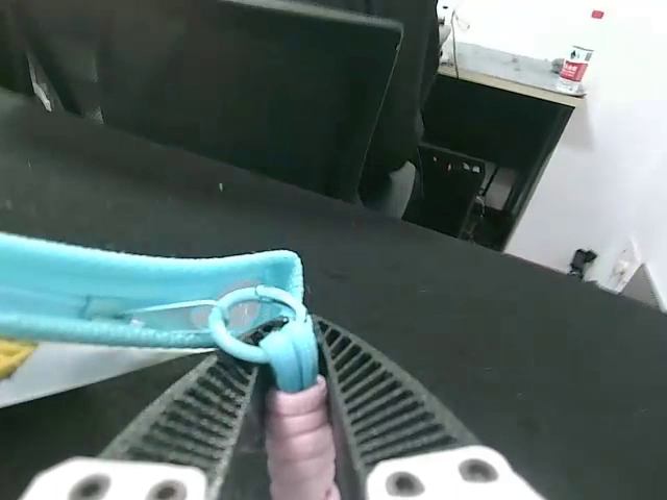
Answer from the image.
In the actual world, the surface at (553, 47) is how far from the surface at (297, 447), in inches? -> About 46.3 inches, straight-line.
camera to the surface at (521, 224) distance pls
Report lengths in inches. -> About 43.6 inches from the camera.
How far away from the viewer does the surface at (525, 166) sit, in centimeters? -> It's 111.2 centimeters away.
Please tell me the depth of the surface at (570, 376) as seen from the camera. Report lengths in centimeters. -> It's about 32.0 centimeters away.
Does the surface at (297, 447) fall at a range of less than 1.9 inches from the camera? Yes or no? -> no
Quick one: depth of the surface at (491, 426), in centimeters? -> Its depth is about 27.6 centimeters.
